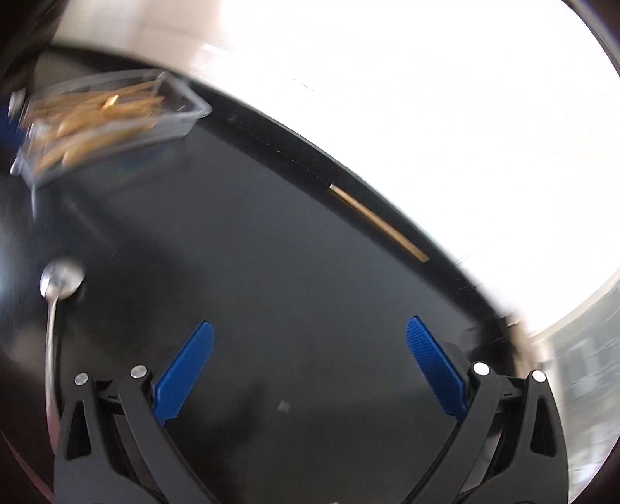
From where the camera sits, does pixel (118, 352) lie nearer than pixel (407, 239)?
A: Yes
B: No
A
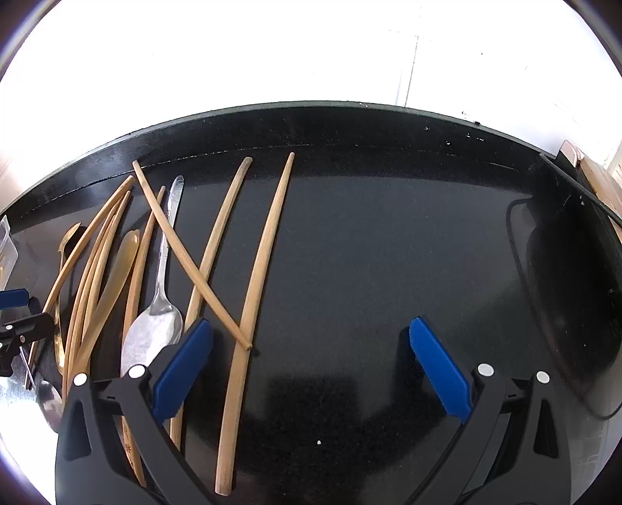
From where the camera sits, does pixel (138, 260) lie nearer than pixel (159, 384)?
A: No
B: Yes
A
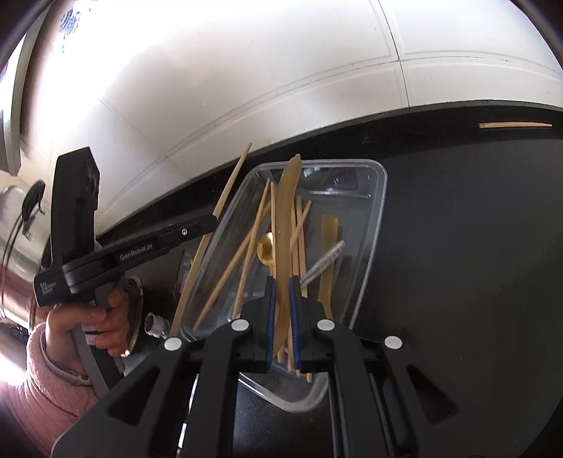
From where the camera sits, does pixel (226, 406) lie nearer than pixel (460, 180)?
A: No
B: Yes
B
